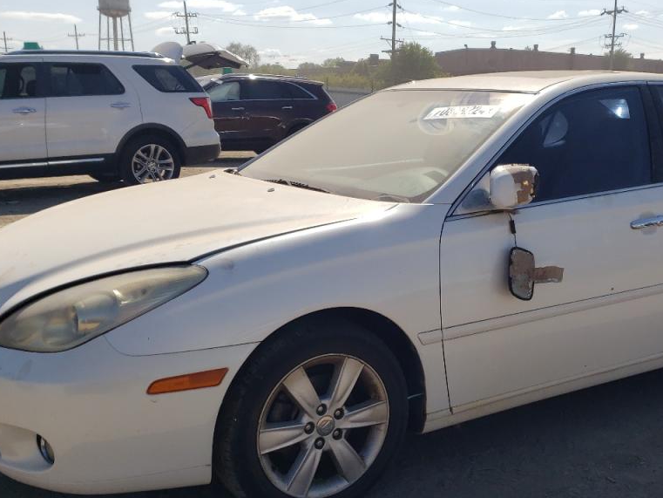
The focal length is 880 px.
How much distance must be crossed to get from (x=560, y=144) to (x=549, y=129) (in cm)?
9

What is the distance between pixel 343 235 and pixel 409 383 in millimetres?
659

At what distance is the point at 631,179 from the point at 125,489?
2.51 meters

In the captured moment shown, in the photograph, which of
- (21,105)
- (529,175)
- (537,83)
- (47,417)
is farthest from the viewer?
(21,105)

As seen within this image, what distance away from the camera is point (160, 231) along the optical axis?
3.35m

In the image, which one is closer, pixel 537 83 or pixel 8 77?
pixel 537 83

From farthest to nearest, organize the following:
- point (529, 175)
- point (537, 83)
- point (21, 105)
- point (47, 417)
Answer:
point (21, 105)
point (537, 83)
point (529, 175)
point (47, 417)

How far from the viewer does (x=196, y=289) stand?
2957 mm

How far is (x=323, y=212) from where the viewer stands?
344cm

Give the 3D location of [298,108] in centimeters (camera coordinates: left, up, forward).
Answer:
(64, 276, 1771)

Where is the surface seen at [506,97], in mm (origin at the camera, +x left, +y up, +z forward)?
(-785, 679, 3939)

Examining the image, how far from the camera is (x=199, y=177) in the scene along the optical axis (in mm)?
4502

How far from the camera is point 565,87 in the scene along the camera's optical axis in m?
3.94

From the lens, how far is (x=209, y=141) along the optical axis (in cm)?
1208

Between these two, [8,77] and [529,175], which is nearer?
[529,175]

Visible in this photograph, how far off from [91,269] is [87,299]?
0.15m

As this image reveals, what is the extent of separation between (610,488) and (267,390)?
149cm

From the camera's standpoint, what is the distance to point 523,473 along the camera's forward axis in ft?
11.8

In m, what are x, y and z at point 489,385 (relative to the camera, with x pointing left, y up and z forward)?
(-0.64, -0.55, 3.53)

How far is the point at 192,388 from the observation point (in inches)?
115

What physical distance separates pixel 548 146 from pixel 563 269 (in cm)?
56

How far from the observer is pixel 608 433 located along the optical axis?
4.00m
